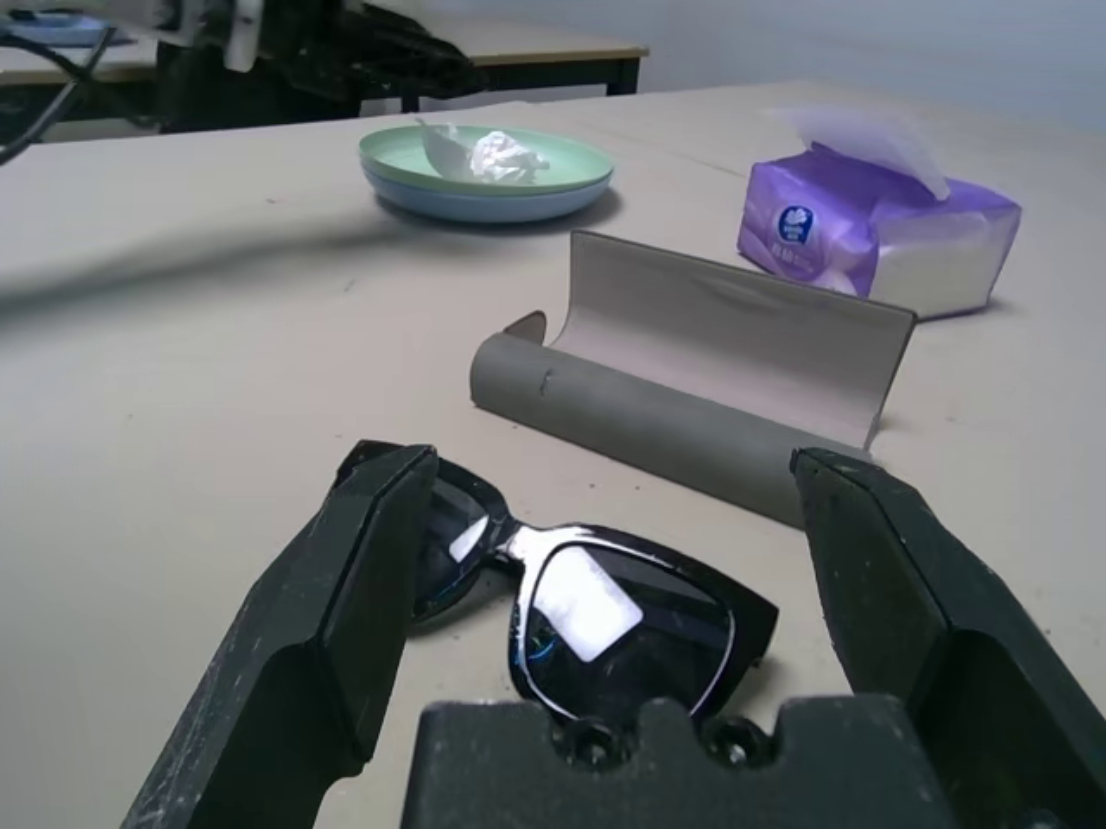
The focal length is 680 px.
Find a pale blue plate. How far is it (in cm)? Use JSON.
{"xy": [427, 202], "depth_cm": 44.8}
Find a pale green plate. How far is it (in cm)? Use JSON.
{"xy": [578, 159], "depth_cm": 54.3}
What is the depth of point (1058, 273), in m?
0.448
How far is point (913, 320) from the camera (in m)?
0.257
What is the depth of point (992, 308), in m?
0.395
